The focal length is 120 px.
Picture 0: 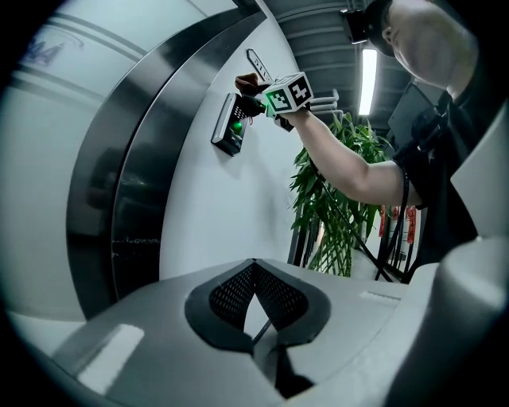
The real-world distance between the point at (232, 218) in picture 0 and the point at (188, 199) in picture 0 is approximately 156mm.
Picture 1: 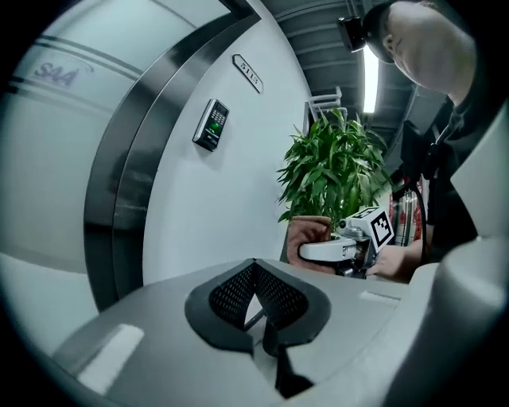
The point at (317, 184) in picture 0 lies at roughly 583mm from the camera.
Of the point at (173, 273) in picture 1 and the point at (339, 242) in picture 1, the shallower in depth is the point at (339, 242) in picture 1.
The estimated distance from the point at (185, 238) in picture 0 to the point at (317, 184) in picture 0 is 616mm.
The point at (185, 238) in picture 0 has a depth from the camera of 247mm.
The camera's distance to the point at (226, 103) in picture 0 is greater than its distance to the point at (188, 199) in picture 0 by 43mm.
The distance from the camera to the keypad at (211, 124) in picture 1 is 361mm.
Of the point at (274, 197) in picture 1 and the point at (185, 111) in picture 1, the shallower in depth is the point at (185, 111) in picture 1.
